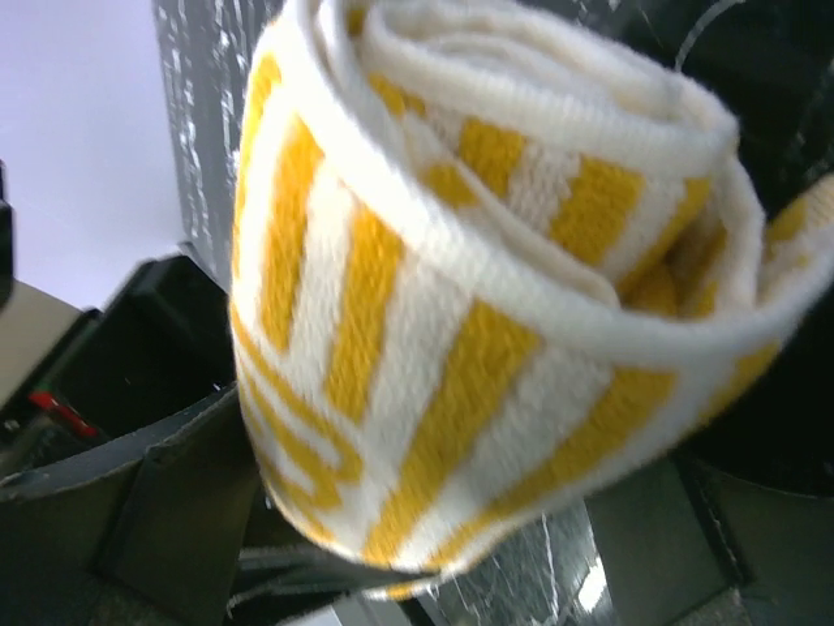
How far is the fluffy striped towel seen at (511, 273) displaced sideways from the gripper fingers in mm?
right by 11 millimeters

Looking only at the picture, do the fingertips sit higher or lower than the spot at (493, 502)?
higher

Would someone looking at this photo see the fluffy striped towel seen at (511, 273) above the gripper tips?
yes

